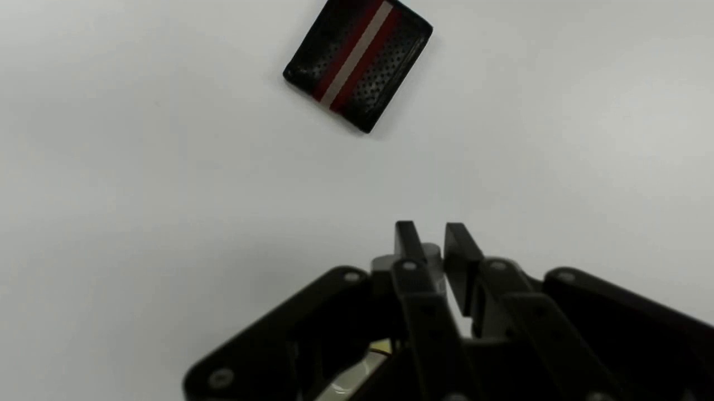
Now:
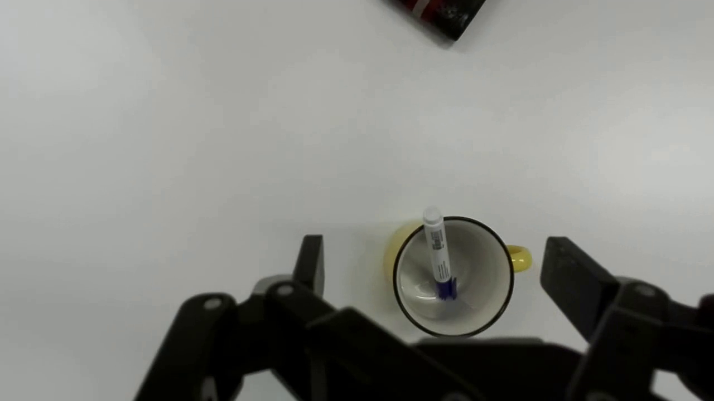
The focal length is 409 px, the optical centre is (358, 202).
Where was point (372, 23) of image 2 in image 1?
[279, 113]
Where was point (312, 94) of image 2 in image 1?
[217, 193]
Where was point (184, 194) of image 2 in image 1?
[87, 305]
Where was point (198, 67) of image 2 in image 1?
[87, 171]
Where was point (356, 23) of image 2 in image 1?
[260, 114]
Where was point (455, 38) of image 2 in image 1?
[366, 128]
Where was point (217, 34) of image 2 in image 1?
[105, 135]
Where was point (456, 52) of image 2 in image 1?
[371, 140]
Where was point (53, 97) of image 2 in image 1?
out of view
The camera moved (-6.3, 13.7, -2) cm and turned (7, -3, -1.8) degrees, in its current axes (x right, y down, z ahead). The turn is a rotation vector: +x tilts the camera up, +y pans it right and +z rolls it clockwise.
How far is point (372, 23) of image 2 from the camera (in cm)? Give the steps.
Same point in image 1: (279, 113)
Lens distortion: small
With the camera's turn undone = (279, 113) rotated by (-7, 3, 1.8) degrees = (304, 163)
Parallax in y = 163 - 23 = 140 px
Pixels from centre = 163 - 202 = -39 px
Depth = (focal length * move down - pixels from centre * move ahead) / parallax = (409 * 13.7 - (-39) * (-2)) / 140 = (5603.3 - 78) / 140 = 5525.3 / 140 = 39.5 cm
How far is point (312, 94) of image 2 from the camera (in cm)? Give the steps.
Same point in image 1: (217, 193)
Lens distortion: small
With the camera's turn undone = (217, 193) rotated by (-7, 3, 1.8) degrees = (240, 239)
Parallax in y = 239 - 94 = 145 px
Pixels from centre = 239 - 202 = 37 px
Depth = (focal length * move down - pixels from centre * move ahead) / parallax = (409 * 13.7 - 37 * (-2)) / 145 = (5603.3 - (-74)) / 145 = 5677.3 / 145 = 39.2 cm
